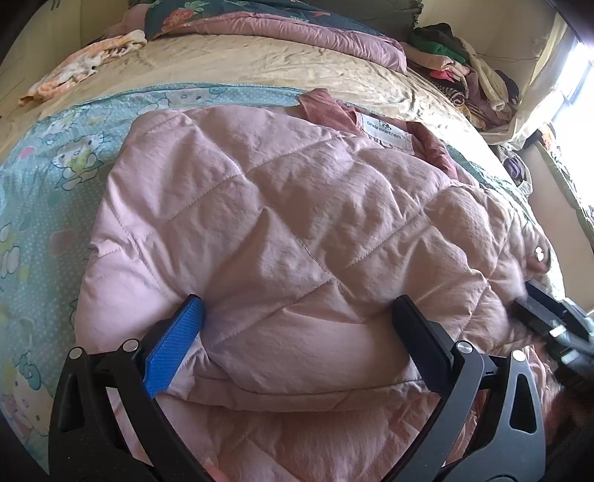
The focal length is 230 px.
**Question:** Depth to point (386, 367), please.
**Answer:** About 3.0 inches.

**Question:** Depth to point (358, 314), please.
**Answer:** About 3.5 inches.

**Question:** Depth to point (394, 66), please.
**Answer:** About 29.5 inches.

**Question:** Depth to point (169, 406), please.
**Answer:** About 2.8 inches.

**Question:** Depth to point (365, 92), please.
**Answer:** About 17.1 inches.

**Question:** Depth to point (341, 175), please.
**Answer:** About 4.6 inches.

